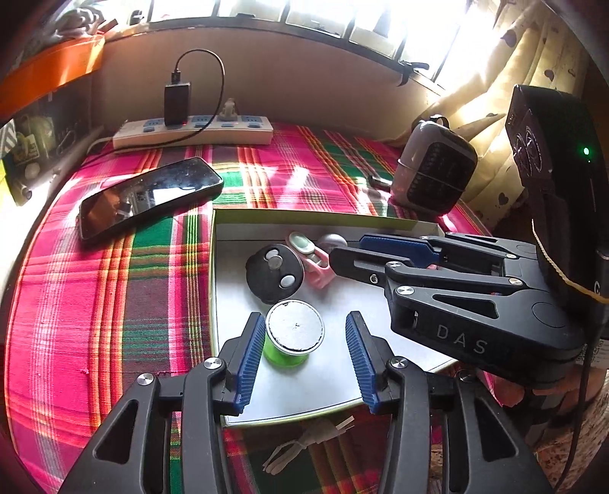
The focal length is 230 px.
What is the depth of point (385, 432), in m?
0.12
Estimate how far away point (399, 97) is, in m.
0.44
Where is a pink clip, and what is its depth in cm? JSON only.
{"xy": [318, 271], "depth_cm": 17.3}
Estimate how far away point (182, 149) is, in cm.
27.7
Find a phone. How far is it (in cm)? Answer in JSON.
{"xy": [153, 194], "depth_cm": 19.2}
